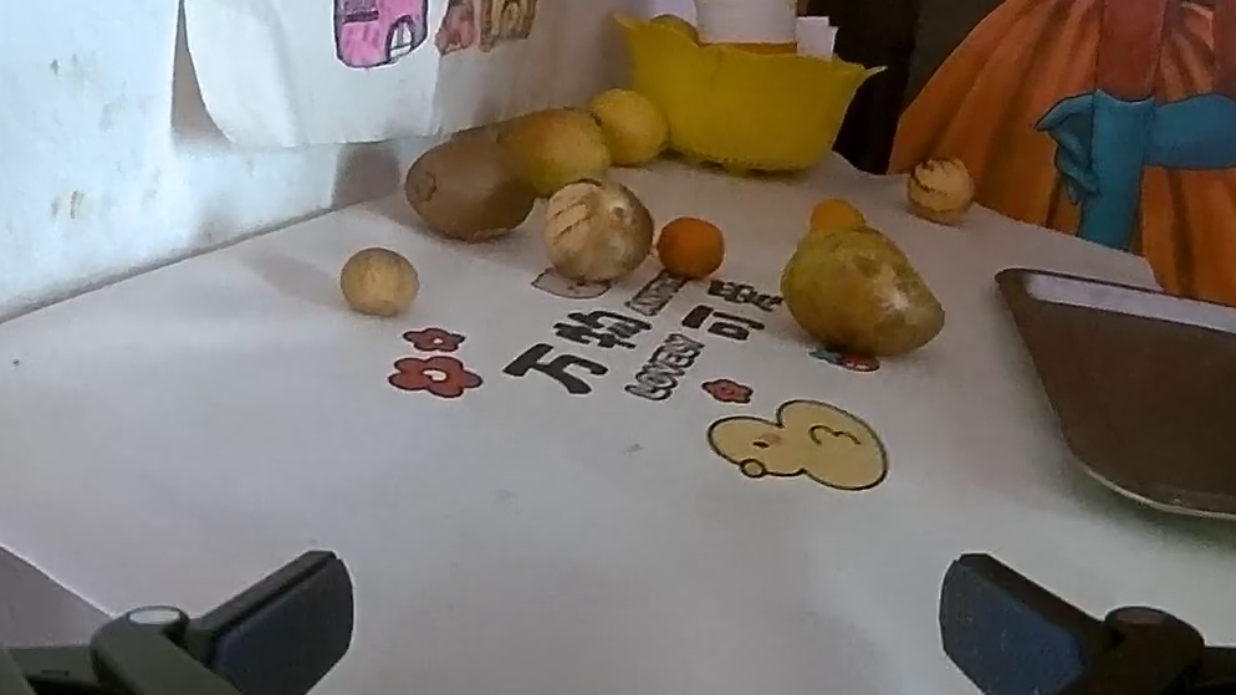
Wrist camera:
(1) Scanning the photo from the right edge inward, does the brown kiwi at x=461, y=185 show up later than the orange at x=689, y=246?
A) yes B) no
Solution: A
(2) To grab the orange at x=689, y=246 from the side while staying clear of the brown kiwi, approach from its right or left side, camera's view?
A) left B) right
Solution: B
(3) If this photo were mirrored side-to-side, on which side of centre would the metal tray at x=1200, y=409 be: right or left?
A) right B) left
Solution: B
